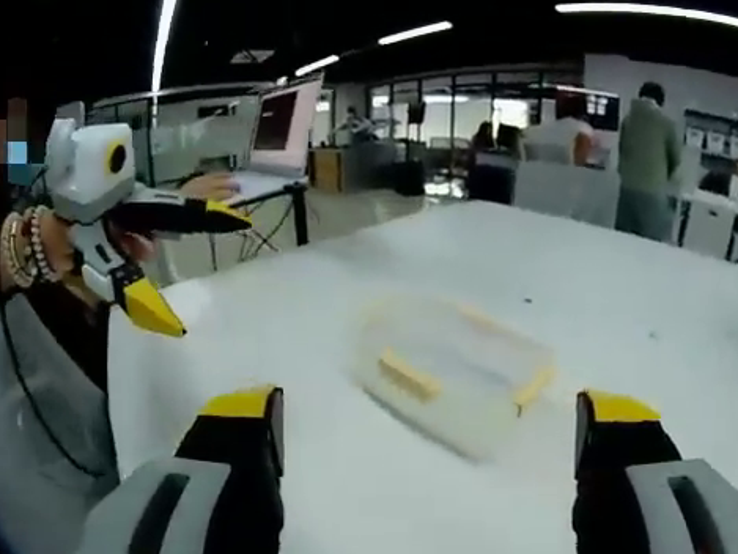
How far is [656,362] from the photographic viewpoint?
299 millimetres

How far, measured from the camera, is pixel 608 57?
3310 millimetres

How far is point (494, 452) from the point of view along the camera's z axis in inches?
9.93

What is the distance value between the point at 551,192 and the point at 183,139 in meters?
6.111

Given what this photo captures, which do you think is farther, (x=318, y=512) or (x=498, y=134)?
(x=498, y=134)

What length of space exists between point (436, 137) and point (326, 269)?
536.6 centimetres

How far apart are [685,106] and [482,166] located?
11.181 ft

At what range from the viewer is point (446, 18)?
3.755 meters

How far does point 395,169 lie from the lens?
17.011 ft

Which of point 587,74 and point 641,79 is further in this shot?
point 587,74

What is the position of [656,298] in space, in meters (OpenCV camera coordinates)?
(0.513, 0.053, 0.437)

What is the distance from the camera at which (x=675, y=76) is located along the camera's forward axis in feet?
8.382

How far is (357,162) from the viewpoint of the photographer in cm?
508.8

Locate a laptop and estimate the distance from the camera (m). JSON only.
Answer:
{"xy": [280, 140], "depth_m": 0.797}

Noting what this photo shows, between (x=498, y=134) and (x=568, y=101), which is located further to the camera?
(x=498, y=134)

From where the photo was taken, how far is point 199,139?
16.909 ft

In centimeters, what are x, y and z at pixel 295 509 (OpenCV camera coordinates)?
(-6.7, 18.5, 21.5)

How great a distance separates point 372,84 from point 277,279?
6.366m
